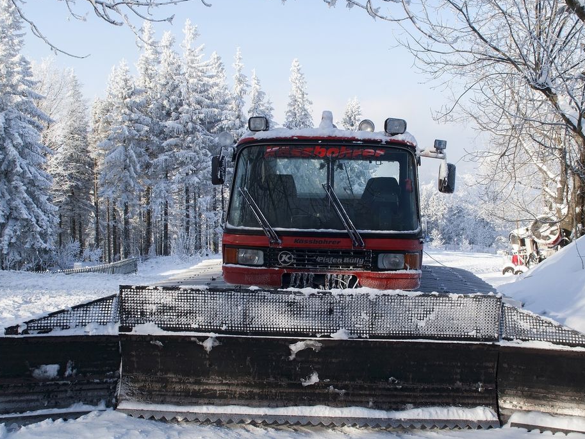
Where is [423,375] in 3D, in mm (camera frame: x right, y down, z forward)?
(1008, 1199, 4061)

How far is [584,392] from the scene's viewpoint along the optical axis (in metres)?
3.90

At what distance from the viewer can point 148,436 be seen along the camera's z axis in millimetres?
3785

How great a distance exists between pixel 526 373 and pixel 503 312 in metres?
0.49

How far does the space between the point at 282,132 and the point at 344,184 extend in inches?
34.7

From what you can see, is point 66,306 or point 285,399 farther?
point 66,306

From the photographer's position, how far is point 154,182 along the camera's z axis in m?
42.2

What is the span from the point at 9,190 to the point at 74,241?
15.1 meters

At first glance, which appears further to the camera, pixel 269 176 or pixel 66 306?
pixel 66 306

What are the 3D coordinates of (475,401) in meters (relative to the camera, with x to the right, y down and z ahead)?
(1.41, 1.40, 4.03)

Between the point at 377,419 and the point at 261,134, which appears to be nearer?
the point at 377,419

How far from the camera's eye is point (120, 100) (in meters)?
39.8

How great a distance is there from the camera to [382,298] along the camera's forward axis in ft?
13.3

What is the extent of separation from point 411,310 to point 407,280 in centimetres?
109

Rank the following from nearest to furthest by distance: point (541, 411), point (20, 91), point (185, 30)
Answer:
1. point (541, 411)
2. point (20, 91)
3. point (185, 30)

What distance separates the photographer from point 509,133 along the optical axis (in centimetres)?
1245

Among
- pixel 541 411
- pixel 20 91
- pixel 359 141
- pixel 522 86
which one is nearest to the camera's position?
pixel 541 411

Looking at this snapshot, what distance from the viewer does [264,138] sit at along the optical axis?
18.3 ft

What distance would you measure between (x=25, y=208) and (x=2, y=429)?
92.4ft

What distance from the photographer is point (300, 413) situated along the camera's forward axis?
4030 millimetres

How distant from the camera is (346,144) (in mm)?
5450

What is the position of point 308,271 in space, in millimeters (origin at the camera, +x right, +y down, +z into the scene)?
(157, 496, 5108)

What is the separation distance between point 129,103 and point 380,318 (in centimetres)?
3837
